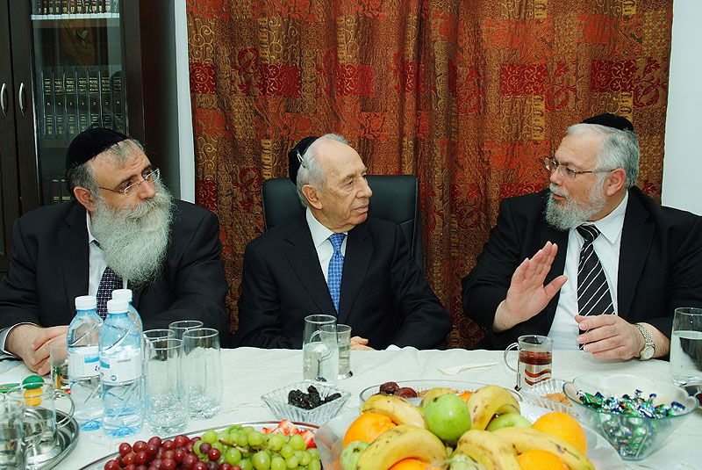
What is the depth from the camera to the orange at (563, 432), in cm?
83.5
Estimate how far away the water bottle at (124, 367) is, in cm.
101.9
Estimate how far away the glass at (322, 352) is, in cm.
120.5
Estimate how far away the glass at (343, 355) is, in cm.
127.3
